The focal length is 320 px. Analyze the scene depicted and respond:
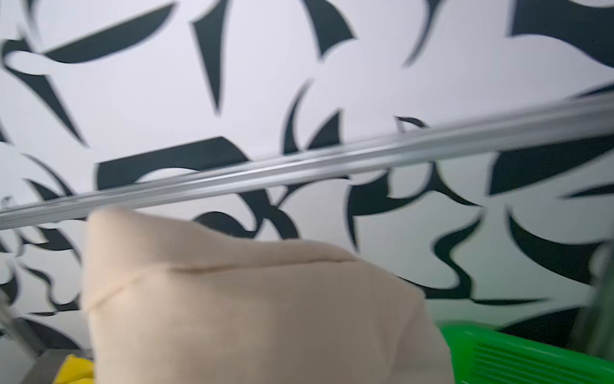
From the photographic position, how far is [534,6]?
396mm

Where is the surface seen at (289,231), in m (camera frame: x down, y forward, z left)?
(0.061, 0.543, 0.035)

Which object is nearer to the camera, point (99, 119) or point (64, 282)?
point (99, 119)

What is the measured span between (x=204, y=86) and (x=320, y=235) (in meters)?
0.28

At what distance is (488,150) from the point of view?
18.00 inches

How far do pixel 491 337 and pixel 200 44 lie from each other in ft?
1.94

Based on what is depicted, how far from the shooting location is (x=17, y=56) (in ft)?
1.27

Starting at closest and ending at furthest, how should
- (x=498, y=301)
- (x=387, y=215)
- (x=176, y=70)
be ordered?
(x=176, y=70)
(x=387, y=215)
(x=498, y=301)

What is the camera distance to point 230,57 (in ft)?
1.32

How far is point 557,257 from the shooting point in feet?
1.81

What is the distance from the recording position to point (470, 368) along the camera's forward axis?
0.60 metres

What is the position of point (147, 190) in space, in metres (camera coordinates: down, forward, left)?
(-0.003, 0.482, 0.259)

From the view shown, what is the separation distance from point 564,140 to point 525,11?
15.4 centimetres

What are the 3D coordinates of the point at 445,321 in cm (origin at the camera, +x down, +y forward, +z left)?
(21.2, 63.1, -22.8)

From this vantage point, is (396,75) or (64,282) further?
(64,282)

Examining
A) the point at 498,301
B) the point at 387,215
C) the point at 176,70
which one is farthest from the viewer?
the point at 498,301

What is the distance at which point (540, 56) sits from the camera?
0.42 m

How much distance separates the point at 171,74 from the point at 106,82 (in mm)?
101

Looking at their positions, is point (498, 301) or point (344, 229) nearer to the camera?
point (344, 229)

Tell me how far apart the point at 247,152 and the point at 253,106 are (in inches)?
2.60

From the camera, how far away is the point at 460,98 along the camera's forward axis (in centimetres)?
44.1

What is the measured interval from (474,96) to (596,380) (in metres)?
0.39

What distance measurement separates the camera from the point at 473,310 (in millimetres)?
613
